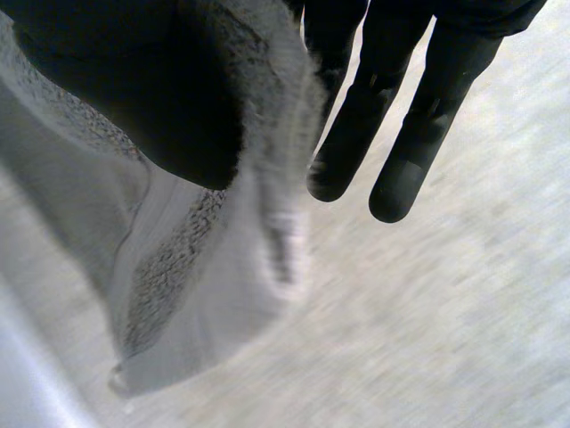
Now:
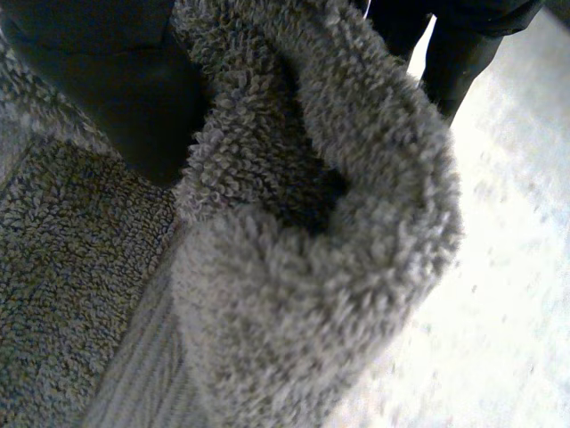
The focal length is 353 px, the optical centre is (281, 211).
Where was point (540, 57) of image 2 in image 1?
out of view
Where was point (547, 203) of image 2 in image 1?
out of view
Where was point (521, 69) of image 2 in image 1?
out of view
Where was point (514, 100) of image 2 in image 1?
out of view
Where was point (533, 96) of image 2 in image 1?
out of view
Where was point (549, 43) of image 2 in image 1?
out of view
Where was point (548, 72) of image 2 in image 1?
out of view
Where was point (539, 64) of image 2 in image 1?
out of view
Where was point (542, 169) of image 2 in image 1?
out of view
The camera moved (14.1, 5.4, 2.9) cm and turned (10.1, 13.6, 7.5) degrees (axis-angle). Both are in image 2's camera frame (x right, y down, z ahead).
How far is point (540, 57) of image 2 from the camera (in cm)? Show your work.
In image 1: out of view, so can't triangulate
Depth by eye ≈ 68.6 cm
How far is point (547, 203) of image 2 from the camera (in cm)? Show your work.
In image 1: out of view, so can't triangulate
Depth by eye ≈ 58.9 cm
